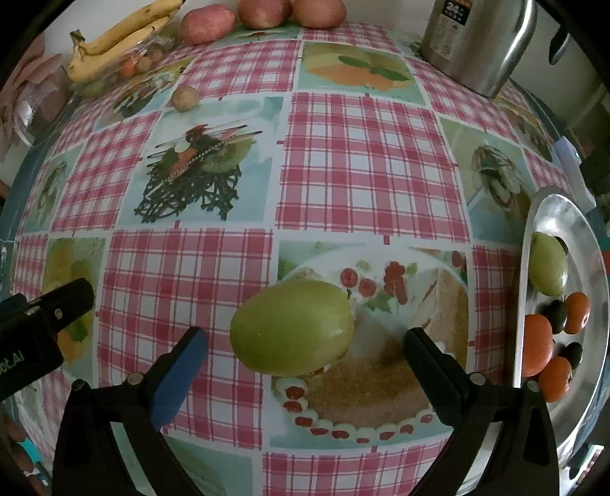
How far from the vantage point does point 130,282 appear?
0.12 meters

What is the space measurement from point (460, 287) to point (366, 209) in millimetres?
75

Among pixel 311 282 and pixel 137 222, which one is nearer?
pixel 311 282

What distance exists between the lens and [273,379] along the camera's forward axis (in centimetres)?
10.9

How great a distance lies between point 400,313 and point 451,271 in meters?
0.04

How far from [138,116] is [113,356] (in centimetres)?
22.3

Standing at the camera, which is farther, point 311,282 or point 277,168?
point 277,168

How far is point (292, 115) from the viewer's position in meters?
0.15

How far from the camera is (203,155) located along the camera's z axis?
0.463 feet

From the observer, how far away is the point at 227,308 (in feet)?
0.39

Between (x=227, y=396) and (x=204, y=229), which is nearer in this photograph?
(x=227, y=396)

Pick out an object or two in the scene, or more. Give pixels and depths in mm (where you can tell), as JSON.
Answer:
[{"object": "checked bench", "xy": [366, 160], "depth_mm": 137}, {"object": "steel tray", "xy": [564, 214]}, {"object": "green mango", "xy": [292, 328], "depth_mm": 80}]

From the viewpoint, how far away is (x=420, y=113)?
0.494 ft

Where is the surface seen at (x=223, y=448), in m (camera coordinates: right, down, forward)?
(-0.046, 0.107, 0.097)

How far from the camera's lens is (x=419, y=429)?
98 millimetres

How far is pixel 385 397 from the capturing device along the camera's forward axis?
0.10 metres

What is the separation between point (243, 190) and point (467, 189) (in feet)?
0.51

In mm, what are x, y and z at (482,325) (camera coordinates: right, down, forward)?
(113, 40, 112)
